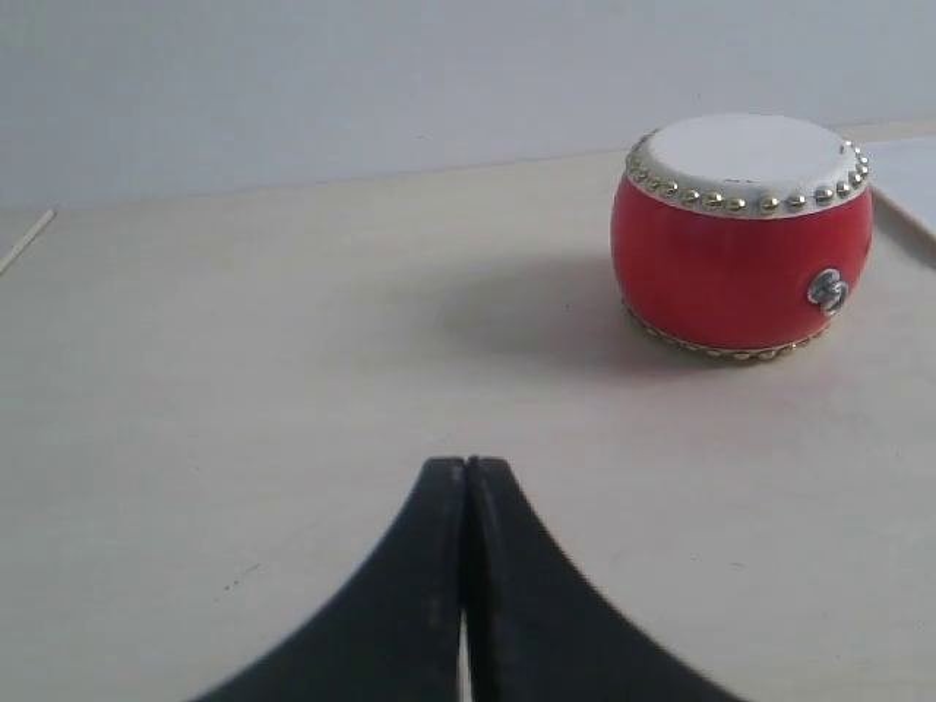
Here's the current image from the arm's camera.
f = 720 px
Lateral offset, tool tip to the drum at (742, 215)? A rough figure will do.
0.13m right

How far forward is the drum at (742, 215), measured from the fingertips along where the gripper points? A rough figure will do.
about 0.24m

